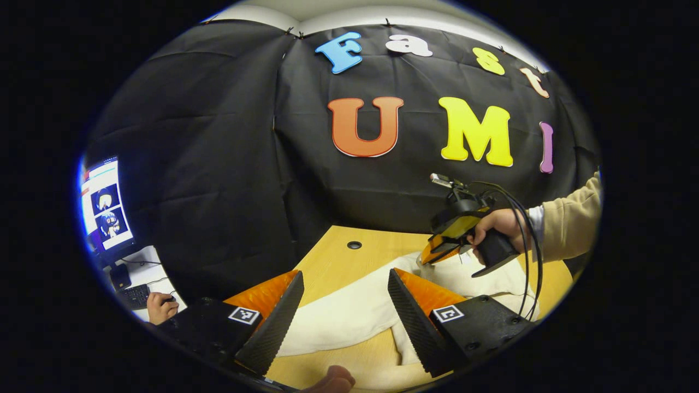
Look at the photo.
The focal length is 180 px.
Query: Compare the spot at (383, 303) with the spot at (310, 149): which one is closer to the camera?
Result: The spot at (383, 303)
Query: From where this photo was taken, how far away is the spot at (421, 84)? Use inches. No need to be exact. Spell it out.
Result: Twenty inches
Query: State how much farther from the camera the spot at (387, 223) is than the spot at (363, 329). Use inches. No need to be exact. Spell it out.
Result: Nineteen inches
